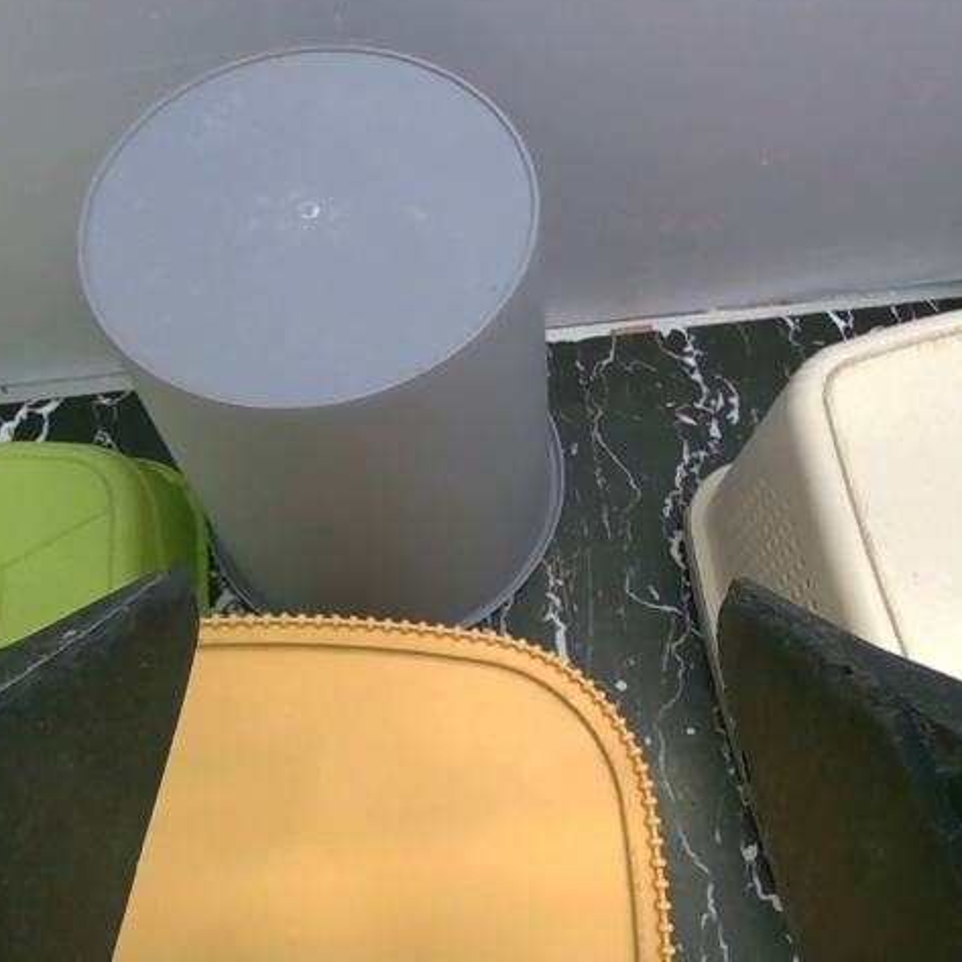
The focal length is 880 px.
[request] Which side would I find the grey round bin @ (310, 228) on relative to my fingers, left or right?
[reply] My answer: left.
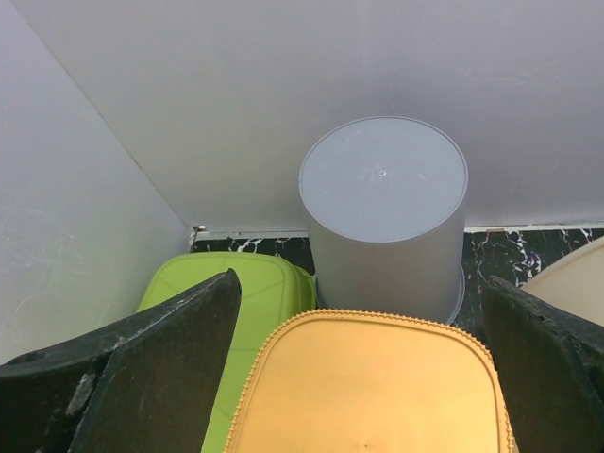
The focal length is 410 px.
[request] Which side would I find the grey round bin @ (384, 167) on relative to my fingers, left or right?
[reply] My answer: right.
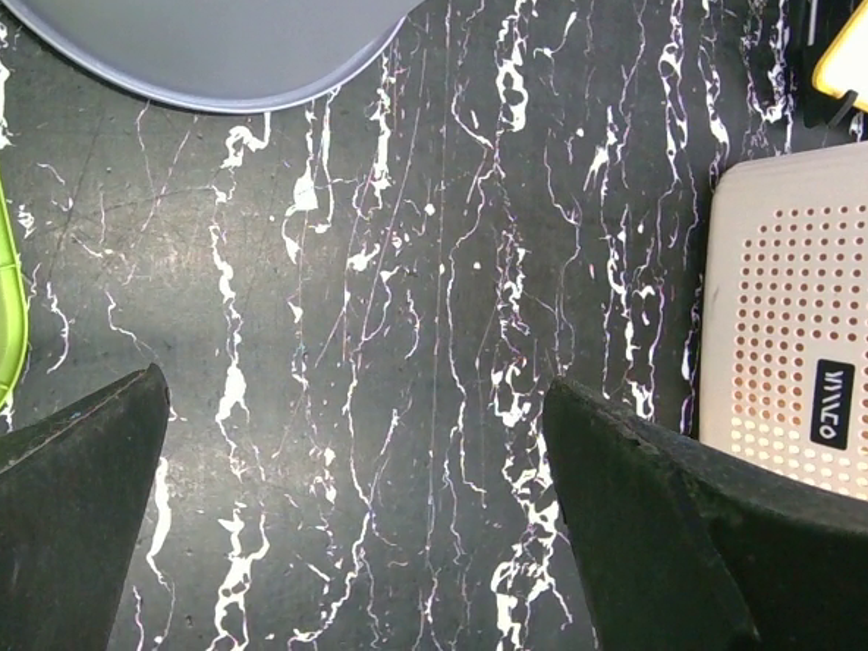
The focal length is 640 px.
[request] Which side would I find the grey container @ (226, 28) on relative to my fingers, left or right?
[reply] My answer: left.
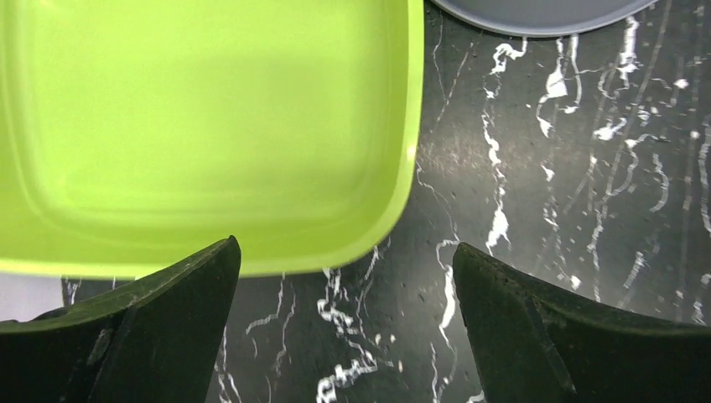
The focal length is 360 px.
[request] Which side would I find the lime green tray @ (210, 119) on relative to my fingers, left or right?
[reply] My answer: left.
